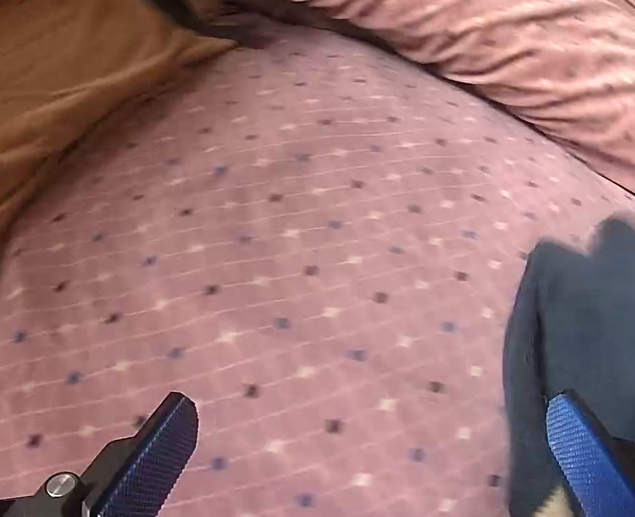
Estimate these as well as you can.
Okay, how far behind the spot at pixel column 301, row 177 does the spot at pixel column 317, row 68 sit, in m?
0.111 m

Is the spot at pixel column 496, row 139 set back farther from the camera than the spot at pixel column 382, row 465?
yep

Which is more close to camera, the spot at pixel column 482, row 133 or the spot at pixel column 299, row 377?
the spot at pixel column 299, row 377

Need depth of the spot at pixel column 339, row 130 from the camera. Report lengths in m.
0.391 m

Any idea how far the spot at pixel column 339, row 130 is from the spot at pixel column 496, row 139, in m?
0.179 m

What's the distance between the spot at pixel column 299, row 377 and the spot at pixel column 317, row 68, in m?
0.359 m

